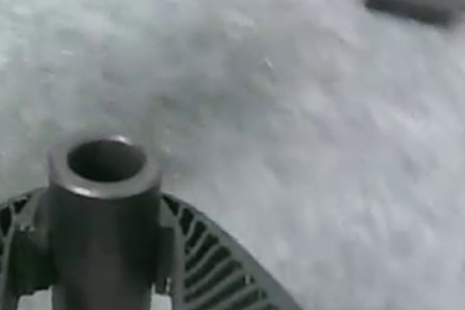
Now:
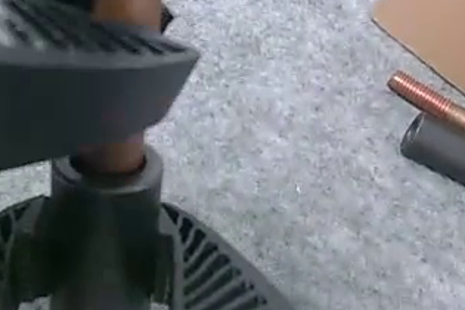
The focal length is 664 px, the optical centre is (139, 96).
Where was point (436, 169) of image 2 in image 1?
[398, 12]
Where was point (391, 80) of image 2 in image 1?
out of view
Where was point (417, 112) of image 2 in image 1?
out of view
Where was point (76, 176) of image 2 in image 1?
on the gripper
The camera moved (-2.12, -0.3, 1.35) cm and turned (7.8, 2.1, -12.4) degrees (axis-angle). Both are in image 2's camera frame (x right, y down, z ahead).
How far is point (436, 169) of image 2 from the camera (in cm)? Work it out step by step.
In image 1: (398, 12)
Lens distortion: small
Without the rotation = (398, 12) rotated by (-7.8, -2.1, 12.4) degrees = (372, 157)
Parallax in x = 372 − 436 = -64 px
Pixels from centre = 372 − 139 = 233 px
Depth = (focal length × move right − pixels from centre × move ahead) ÷ parallax = (664 × (-2.12) − 233 × 1.35) ÷ (-64) = (-1407.68 − 314.55) ÷ (-64) = -1722.23 ÷ (-64) = 26.9 cm
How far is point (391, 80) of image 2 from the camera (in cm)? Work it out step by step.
In image 1: out of view, so can't triangulate
Depth ≈ 28.8 cm
